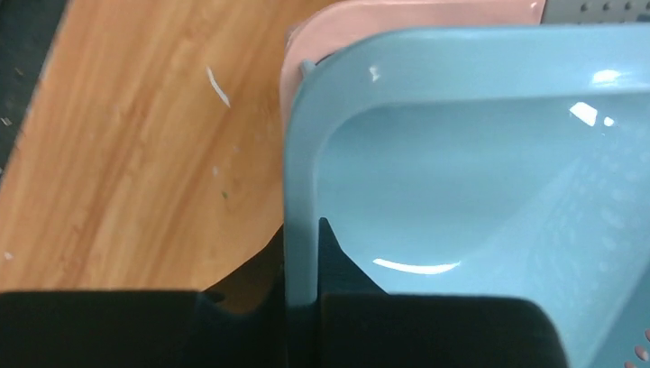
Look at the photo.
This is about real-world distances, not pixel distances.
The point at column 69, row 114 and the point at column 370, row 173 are 0.238 m apart.
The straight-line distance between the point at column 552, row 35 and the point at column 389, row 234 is 0.106 m.
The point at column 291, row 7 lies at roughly 0.314 m from the camera.
